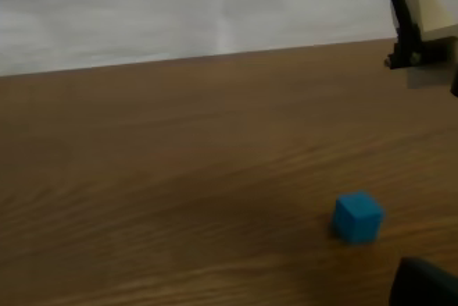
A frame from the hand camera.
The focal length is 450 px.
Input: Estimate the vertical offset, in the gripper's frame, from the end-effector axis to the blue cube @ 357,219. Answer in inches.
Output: down 5.7 in
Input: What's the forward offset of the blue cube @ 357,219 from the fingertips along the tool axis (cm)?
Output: 20.4 cm
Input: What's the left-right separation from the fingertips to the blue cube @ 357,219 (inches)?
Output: right 5.3 in
